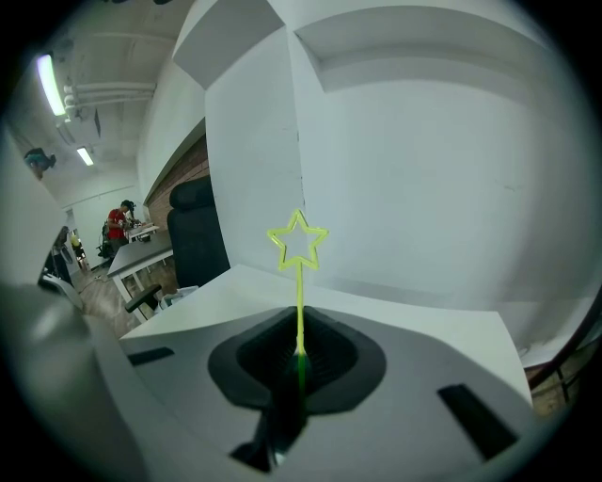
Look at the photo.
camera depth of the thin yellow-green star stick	35.0 cm.
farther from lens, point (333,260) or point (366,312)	Point (333,260).
